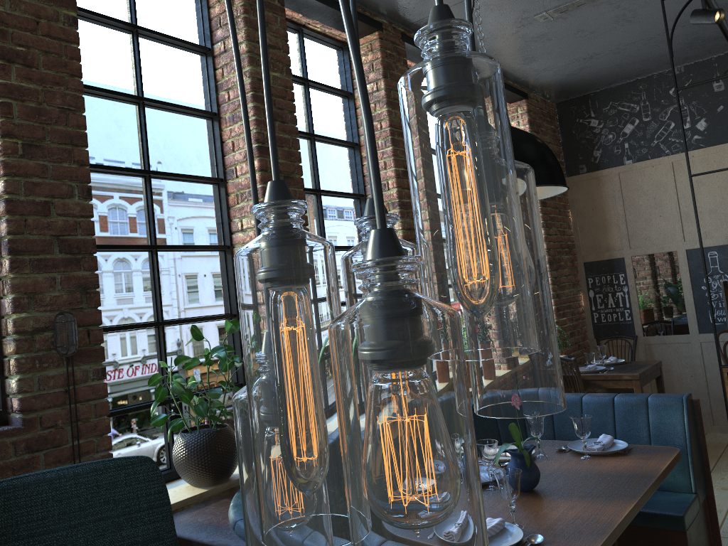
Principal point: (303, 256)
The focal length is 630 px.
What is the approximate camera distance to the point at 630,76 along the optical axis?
232 inches

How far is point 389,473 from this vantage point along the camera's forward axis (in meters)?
0.33

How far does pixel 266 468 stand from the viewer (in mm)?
445

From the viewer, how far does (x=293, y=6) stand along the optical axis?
358 cm

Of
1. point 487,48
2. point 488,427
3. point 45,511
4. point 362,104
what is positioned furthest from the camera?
point 487,48

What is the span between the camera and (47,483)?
6.03 feet

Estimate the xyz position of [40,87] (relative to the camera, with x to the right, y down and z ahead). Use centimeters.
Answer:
(-94, -60, 222)

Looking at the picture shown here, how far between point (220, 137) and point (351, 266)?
2.91 metres

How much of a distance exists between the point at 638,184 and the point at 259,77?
445 cm

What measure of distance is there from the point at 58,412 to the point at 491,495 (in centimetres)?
170

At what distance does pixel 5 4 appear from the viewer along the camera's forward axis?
7.08 feet

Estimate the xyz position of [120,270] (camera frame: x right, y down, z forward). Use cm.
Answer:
(-79, 6, 269)

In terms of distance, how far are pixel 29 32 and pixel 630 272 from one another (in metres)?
5.66

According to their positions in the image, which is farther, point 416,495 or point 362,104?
point 362,104

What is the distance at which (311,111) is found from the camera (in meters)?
3.80

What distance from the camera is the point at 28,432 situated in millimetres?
2020

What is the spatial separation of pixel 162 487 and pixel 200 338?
0.91 meters

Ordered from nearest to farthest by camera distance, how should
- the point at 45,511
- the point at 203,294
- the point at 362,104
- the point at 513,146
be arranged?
the point at 362,104 → the point at 45,511 → the point at 513,146 → the point at 203,294

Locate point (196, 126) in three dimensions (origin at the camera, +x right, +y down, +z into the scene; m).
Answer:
(-0.54, -0.65, 3.12)

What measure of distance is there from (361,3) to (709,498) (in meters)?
3.40

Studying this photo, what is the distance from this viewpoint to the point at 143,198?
283 cm

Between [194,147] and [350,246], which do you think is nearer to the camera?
[194,147]

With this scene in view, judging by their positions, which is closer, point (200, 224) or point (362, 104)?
point (362, 104)
